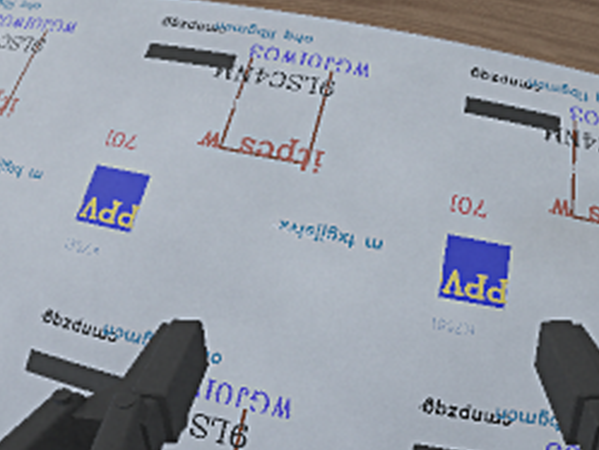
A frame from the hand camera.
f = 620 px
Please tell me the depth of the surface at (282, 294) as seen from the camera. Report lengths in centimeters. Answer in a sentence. From where the picture was taken, the surface at (282, 294) is about 24.6 cm away.
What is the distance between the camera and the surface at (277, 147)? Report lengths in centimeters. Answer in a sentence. In camera coordinates, the surface at (277, 147) has a depth of 27.3 cm.
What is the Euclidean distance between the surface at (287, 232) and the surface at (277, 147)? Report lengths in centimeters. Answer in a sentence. The surface at (287, 232) and the surface at (277, 147) are 4.1 cm apart.
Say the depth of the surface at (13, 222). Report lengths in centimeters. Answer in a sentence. The range from the camera to the surface at (13, 222) is 26.5 cm.
